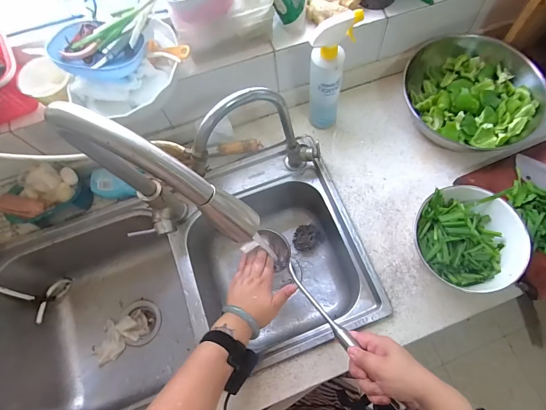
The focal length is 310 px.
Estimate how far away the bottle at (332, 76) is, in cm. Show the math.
Opposite edges: (348, 10), (316, 128)
Physical size ≈ 24.5 cm
Size in pixels = √((348 − 316)² + (128 − 10)²) = 122 px
Distance from the camera = focal length × physical size ÷ size in pixels = 310 × 24.5 ÷ 122 = 62.3 cm
